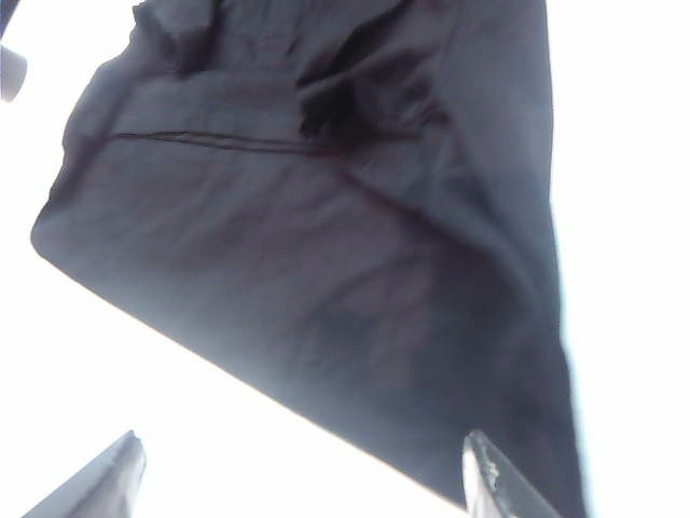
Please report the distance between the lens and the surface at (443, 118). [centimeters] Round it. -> approximately 24 cm
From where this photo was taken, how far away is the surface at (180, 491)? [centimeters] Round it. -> approximately 30 cm
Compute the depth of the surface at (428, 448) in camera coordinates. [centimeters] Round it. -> approximately 21 cm
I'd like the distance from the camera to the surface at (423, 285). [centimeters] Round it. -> approximately 23 cm
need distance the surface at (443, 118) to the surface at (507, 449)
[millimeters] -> approximately 151 mm
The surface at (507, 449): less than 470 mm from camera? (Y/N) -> Y
